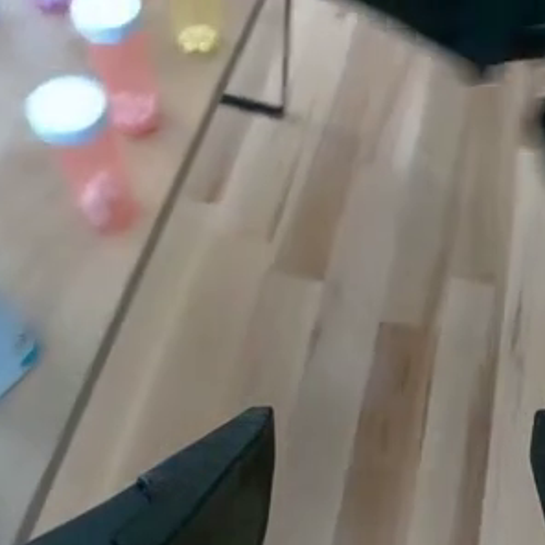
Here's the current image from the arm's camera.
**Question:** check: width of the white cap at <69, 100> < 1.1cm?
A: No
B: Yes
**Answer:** A

